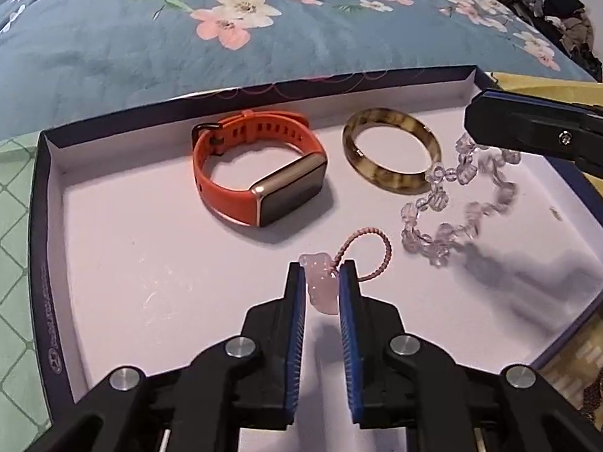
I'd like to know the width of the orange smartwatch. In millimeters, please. 65
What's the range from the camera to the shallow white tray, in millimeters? 149
